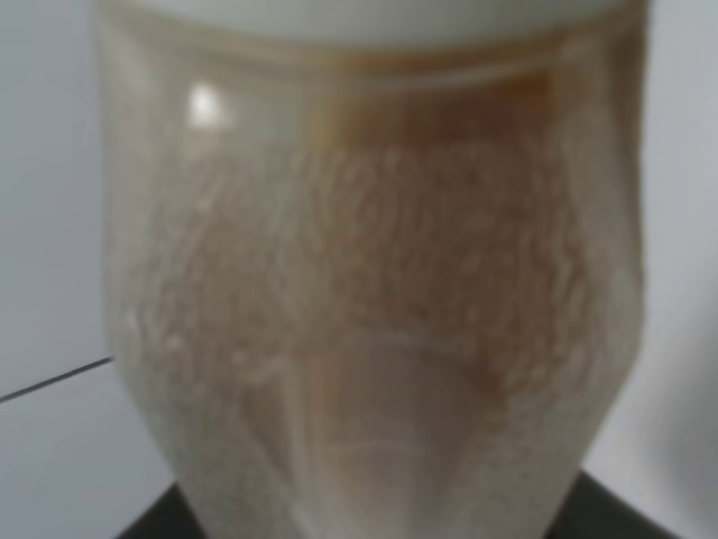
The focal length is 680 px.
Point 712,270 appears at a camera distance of 201 mm.
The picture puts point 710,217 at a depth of 194 mm.
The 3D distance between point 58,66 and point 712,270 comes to 375 mm.
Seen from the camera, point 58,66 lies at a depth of 415 mm.
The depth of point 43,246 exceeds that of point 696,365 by 221 mm.
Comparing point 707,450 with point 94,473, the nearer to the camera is point 707,450.
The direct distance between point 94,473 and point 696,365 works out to 426 mm.
